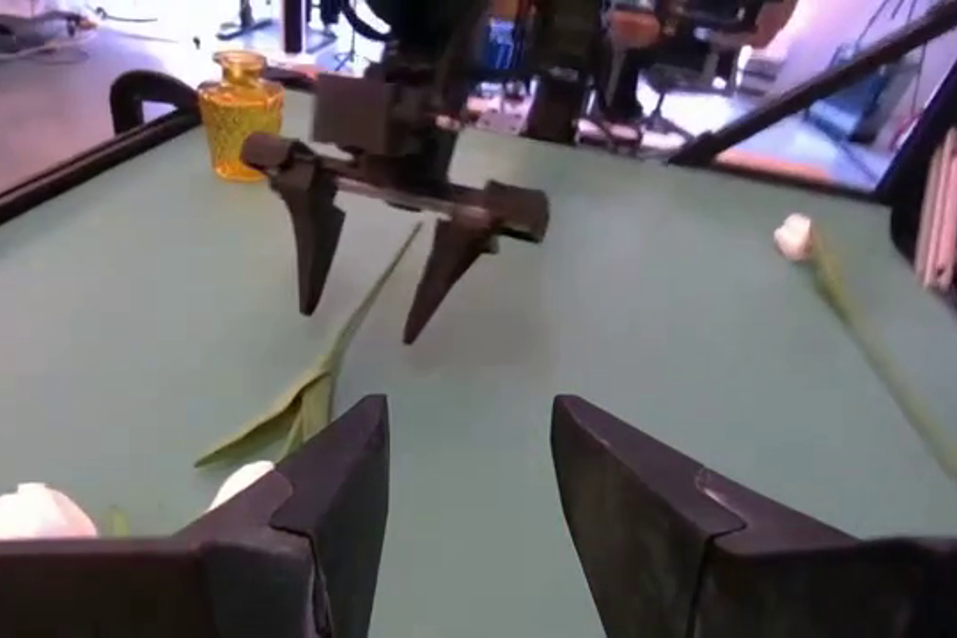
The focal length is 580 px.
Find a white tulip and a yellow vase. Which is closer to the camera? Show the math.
White tulip: pixel (32, 513), depth ≈ 20.8 cm
Yellow vase: pixel (241, 100), depth ≈ 47.6 cm
Depths: 20.8 < 47.6
Closer to the camera: white tulip
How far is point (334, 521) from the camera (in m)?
0.065
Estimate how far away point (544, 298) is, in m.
0.415
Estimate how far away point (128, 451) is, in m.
0.270
